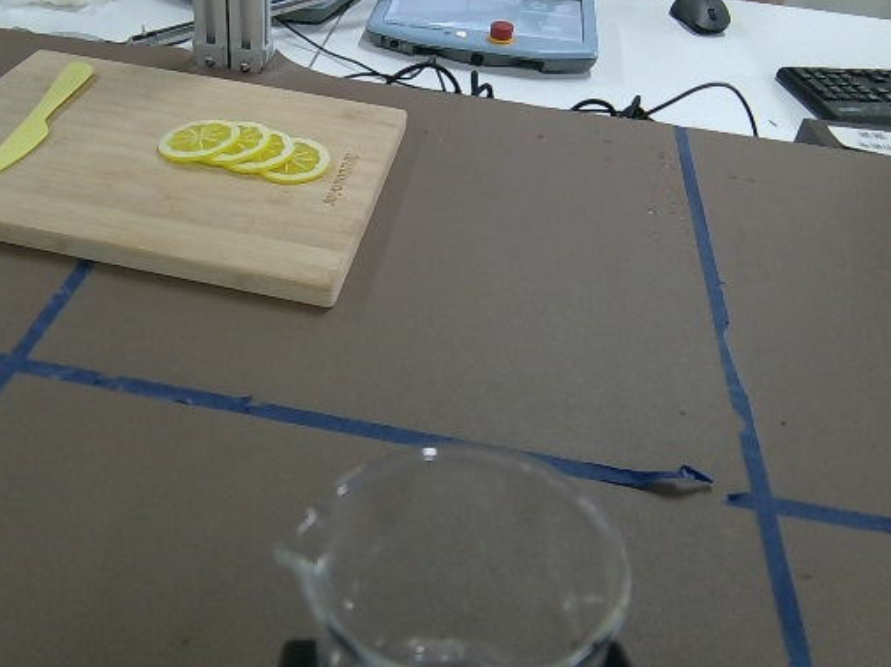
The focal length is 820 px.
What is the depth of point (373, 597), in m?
0.188
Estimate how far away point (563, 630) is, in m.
0.188
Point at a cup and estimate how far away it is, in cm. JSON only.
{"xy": [459, 576], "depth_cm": 19.1}
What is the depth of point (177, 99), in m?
0.654
